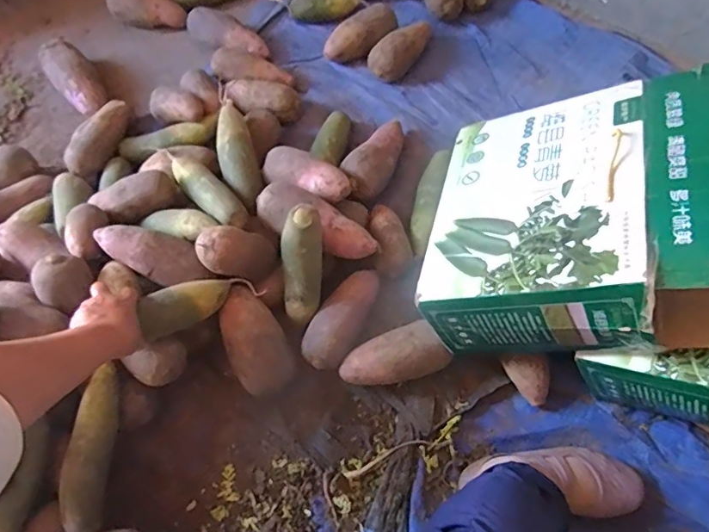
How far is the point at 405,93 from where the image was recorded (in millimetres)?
1023

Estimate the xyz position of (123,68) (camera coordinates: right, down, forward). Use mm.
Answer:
(-477, -407, 1117)

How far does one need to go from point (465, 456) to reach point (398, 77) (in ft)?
2.284

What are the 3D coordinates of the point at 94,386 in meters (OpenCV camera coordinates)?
(-0.338, 0.158, 0.685)

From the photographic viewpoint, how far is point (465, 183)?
29.07 inches

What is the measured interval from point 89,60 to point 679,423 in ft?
4.123

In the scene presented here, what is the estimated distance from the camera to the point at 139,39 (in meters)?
1.122

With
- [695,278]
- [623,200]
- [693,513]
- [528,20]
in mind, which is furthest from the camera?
[528,20]

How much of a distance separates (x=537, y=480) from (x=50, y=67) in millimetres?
1069

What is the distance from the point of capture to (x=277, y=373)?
730mm

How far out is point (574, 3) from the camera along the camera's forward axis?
103.7 cm

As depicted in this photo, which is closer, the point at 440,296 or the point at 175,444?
the point at 440,296

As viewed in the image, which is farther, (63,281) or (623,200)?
(63,281)

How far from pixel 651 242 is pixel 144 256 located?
633 millimetres

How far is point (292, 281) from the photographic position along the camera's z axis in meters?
0.754

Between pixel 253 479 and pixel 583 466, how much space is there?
446 millimetres

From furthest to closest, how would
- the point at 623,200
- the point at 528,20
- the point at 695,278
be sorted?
the point at 528,20, the point at 623,200, the point at 695,278

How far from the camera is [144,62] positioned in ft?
3.627

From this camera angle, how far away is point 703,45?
3.063 feet

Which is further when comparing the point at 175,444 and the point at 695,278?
the point at 175,444

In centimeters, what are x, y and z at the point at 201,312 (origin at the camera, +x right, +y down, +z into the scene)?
(-20.5, 6.3, 70.9)

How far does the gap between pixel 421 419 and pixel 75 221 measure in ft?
1.894

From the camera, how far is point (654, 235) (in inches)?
21.13
